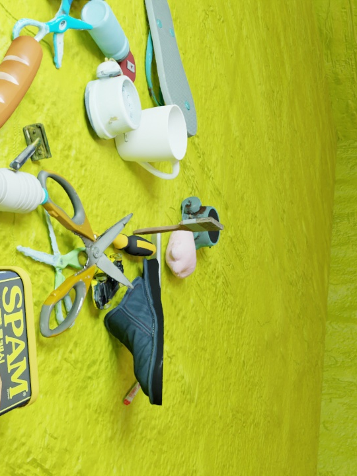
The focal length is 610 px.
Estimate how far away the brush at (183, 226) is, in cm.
90.9
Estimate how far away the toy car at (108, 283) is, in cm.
82.8
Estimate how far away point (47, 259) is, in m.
0.726
